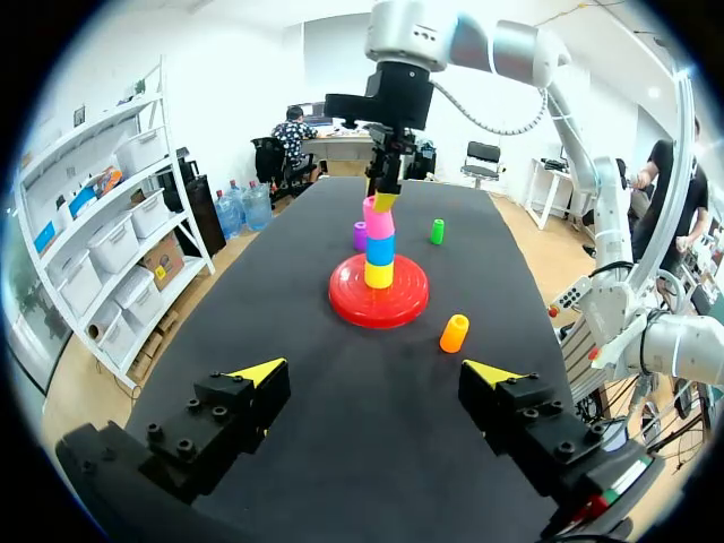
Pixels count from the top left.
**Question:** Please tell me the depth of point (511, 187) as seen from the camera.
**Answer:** Approximately 256 cm.

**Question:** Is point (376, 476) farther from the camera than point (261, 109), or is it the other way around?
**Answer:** Point (261, 109).

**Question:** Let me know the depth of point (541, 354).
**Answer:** Approximately 30 cm.

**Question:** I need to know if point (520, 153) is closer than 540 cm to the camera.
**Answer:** Yes.

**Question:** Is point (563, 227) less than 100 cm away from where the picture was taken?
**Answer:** No.

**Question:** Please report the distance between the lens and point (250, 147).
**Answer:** Approximately 205 cm.

